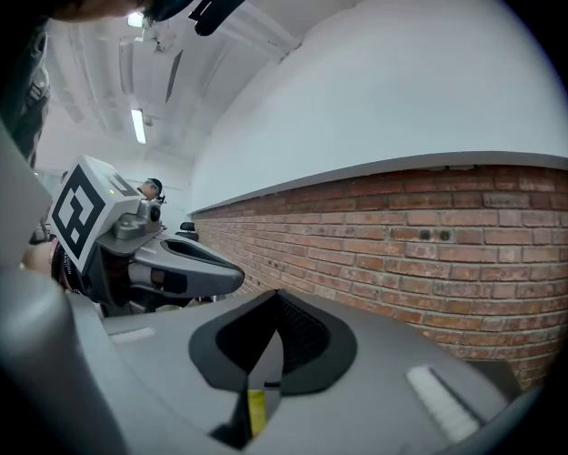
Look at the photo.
Note to self: check how much farther the surface at (172, 158) is from the camera than the surface at (275, 287).
A: 96.2 centimeters
B: 201.8 centimeters
Answer: B
How far away does the surface at (320, 126) sit from the point where this was shot?
A: 30.1 centimeters
B: 136.7 centimeters
C: 82.5 centimeters
D: 49.8 centimeters
Answer: D
What's the depth of the surface at (367, 240) in this frame?
A: 10.9 centimeters
B: 23.0 centimeters
C: 5.2 centimeters
D: 48.6 centimeters
Answer: D
